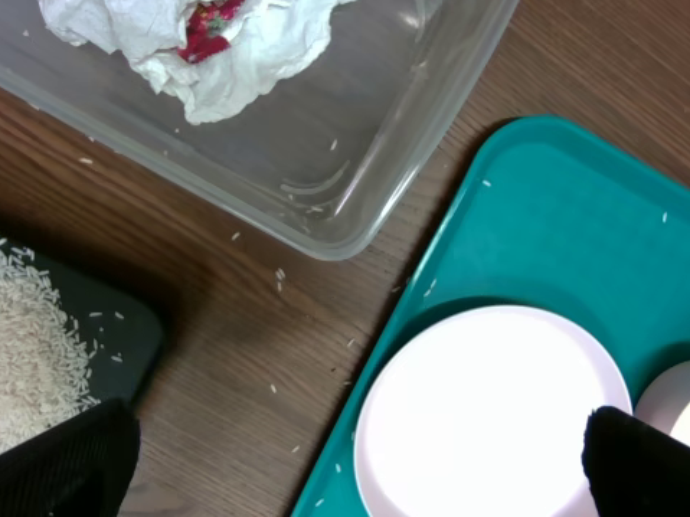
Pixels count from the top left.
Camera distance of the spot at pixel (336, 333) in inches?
12.0 inches
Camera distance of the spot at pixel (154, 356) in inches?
11.4 inches
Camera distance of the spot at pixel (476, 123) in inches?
11.7 inches
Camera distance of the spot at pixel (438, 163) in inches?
11.7 inches
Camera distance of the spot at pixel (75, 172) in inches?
11.0 inches
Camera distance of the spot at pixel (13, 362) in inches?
11.1 inches
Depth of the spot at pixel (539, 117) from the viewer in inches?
11.3 inches
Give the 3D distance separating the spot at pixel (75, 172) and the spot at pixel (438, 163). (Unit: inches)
8.6 inches
